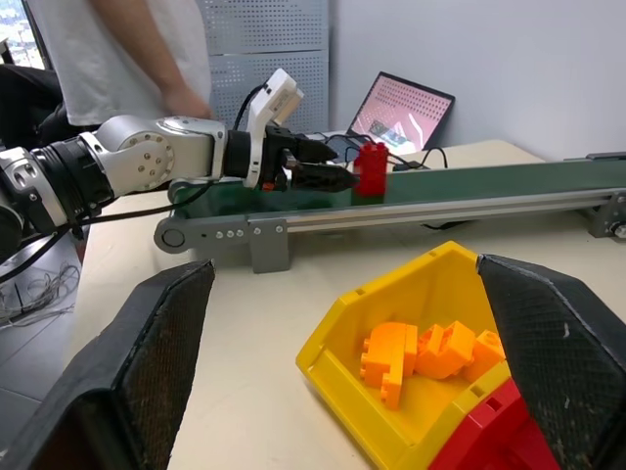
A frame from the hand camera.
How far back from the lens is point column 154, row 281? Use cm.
8.0
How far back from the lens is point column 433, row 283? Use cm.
36.4
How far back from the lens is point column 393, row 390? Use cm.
29.1
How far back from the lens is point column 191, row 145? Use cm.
38.3
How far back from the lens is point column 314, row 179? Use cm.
43.1
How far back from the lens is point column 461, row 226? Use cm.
53.9
